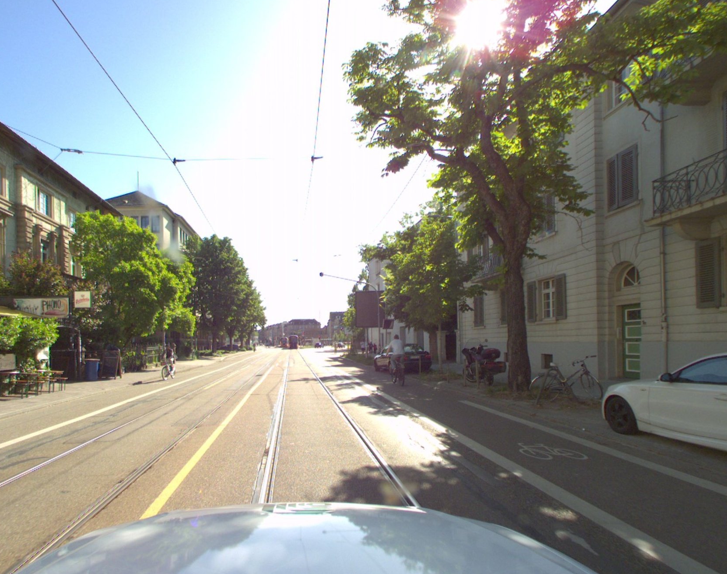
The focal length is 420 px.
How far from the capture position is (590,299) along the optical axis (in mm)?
15970

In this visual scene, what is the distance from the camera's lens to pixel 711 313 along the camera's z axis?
1218 centimetres

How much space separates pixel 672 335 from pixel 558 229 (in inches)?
235

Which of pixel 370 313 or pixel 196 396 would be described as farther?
pixel 370 313

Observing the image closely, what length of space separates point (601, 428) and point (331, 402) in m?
5.45

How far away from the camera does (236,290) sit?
1982 inches

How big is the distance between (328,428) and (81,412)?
636 centimetres

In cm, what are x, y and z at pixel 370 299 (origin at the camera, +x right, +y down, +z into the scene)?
(20, 117, 3697)

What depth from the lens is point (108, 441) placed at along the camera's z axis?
19.4 feet

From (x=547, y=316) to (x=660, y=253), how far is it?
5.39m

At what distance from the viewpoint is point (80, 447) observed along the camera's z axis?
5.45m

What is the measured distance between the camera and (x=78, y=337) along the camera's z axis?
18.1m

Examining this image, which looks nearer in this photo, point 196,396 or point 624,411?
point 624,411

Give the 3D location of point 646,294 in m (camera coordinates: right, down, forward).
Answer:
(7.96, 0.35, 14.09)

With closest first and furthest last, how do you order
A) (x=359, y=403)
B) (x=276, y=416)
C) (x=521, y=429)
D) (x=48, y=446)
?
1. (x=48, y=446)
2. (x=521, y=429)
3. (x=276, y=416)
4. (x=359, y=403)

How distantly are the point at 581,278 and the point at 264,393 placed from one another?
460 inches

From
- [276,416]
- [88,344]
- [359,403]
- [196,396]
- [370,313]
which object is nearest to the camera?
[276,416]

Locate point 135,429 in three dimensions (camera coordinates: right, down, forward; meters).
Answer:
(-4.13, 2.51, 6.78)

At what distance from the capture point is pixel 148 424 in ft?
24.2

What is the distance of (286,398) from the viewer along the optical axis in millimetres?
11252

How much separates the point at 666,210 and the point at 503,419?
729 cm

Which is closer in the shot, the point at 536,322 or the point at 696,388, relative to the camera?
the point at 696,388

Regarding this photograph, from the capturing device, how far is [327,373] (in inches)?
784
